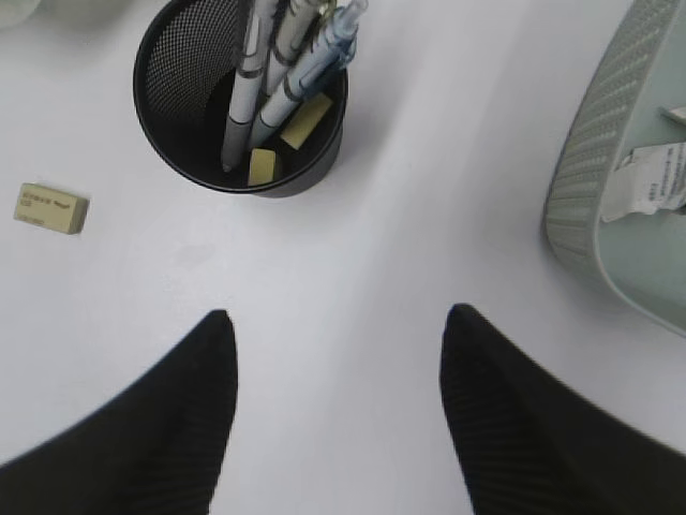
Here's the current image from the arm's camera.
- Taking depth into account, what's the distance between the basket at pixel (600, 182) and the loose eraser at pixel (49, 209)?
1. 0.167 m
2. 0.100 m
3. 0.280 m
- 3
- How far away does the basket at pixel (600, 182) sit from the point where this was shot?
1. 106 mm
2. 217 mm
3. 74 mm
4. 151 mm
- 2
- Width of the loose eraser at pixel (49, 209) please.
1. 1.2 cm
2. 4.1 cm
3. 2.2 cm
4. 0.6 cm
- 3
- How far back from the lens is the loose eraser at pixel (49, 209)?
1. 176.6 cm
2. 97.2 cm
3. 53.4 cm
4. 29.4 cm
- 4
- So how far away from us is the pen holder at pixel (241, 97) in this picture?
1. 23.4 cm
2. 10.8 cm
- 1
